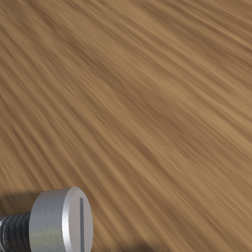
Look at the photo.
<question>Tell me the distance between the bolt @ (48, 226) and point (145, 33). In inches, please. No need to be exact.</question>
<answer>5 inches</answer>
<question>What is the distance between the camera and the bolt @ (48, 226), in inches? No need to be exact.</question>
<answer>4 inches</answer>
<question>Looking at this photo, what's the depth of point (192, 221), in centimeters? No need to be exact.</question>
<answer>11 centimeters</answer>
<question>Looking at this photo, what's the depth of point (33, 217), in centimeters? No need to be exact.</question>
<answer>10 centimeters</answer>
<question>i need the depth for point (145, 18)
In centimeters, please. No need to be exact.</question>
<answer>17 centimeters</answer>
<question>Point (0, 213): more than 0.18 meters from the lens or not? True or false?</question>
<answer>false</answer>
